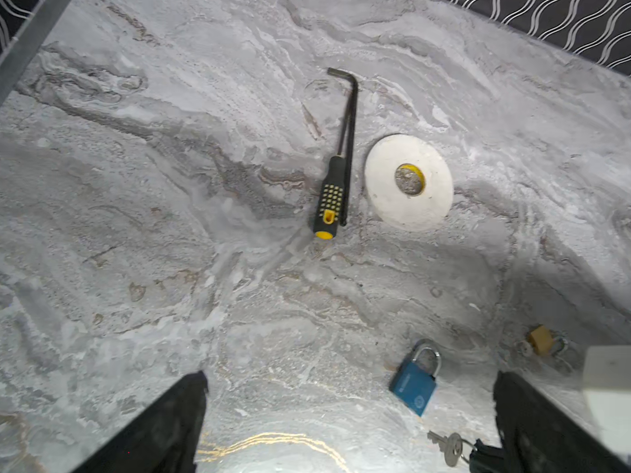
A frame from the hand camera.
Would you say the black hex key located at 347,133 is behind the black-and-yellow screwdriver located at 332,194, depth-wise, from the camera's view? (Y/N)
Y
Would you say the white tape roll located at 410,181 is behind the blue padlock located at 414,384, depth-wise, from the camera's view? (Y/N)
Y
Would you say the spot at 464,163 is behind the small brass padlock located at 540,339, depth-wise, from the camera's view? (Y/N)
Y
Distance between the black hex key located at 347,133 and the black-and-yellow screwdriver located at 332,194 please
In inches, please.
~3.8 inches
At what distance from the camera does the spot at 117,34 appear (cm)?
~36.5 centimeters
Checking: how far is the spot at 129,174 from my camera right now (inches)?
~12.8 inches
